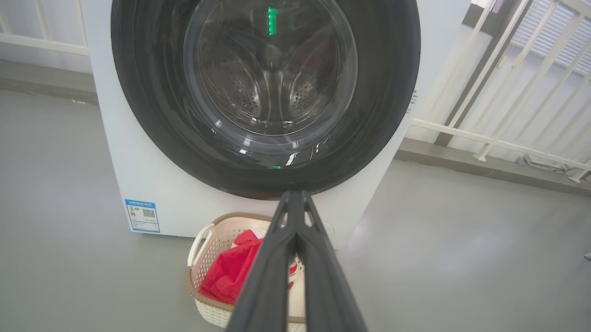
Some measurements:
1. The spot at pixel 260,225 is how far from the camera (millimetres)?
The camera is 544 millimetres from the spot at pixel 260,225.
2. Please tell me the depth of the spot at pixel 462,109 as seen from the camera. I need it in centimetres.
It's 141.1 centimetres away.
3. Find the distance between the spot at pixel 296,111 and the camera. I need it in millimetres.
I'd estimate 461 millimetres.
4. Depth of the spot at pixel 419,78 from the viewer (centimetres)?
40.7 centimetres or so.
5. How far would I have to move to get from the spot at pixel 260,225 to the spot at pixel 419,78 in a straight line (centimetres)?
I'd say 46.0 centimetres.
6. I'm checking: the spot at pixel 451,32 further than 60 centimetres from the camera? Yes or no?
No
